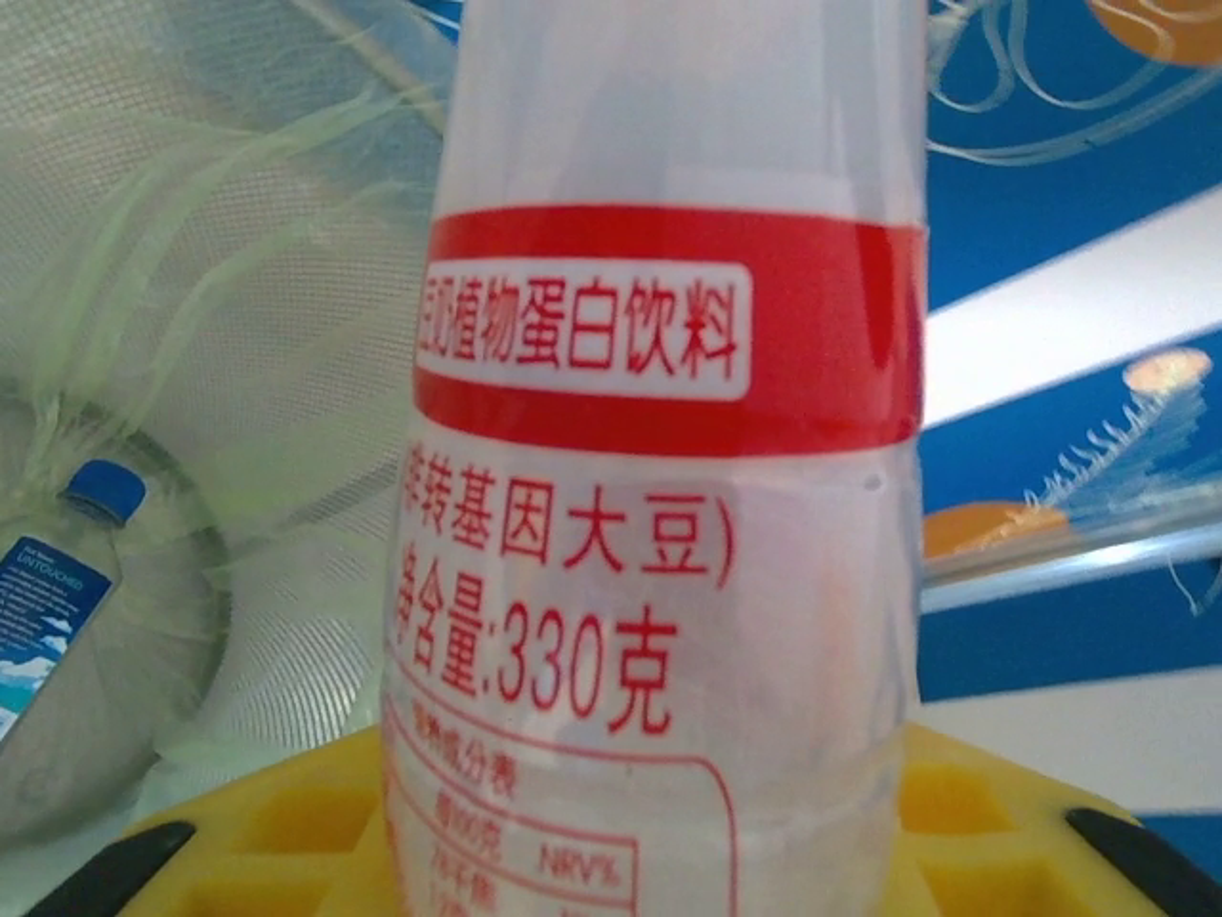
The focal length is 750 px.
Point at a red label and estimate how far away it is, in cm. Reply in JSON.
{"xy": [596, 329], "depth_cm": 5.6}
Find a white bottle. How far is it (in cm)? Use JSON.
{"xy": [652, 621], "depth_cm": 5.5}
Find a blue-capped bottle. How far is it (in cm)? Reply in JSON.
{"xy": [62, 568], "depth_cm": 32.0}
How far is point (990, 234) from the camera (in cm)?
42.6
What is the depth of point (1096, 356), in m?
0.510
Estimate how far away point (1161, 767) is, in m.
0.638
